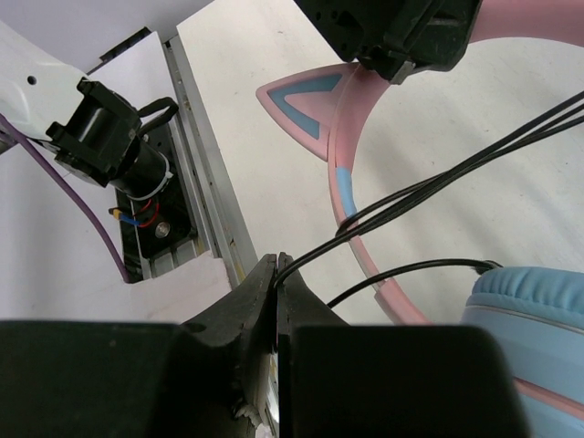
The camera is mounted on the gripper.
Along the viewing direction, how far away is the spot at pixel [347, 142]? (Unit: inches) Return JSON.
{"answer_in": 6.2}

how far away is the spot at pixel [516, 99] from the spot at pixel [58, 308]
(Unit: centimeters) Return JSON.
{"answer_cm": 54.5}

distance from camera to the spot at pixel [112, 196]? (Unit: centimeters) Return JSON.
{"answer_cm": 47.2}

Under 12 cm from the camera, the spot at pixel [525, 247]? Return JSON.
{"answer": false}

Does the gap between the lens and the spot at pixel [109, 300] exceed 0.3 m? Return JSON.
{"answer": true}

